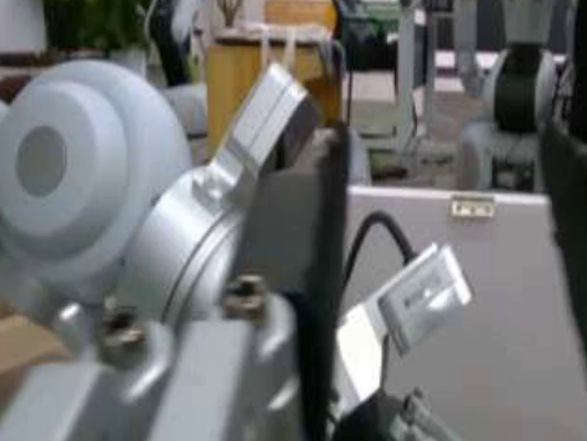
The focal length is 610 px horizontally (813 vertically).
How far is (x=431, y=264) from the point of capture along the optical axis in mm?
338

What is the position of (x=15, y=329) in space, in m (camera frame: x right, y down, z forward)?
(-0.470, 0.139, 1.159)

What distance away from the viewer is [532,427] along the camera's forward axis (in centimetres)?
64.7

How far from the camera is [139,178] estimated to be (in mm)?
287

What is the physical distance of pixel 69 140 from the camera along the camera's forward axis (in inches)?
10.80

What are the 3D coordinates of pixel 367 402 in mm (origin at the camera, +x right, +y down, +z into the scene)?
(43, 78, 348)

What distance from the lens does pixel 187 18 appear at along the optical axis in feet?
12.089

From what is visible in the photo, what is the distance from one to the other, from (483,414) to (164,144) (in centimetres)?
49.1

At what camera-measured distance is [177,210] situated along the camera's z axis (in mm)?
289

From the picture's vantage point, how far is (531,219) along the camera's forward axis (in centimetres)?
61.3

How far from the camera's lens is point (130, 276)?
11.50 inches

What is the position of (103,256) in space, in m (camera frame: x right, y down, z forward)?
(-0.082, 0.011, 0.287)

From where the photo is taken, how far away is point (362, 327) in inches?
13.48

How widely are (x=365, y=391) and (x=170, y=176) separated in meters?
0.135
